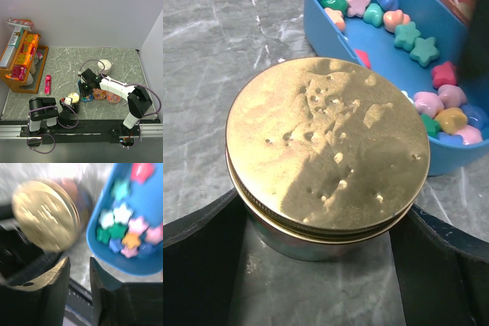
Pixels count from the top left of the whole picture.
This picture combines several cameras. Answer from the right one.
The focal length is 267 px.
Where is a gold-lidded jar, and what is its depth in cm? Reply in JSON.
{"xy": [325, 145], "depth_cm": 10.1}
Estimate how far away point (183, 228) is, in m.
0.089
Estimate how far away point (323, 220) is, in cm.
8.7
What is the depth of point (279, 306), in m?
0.131
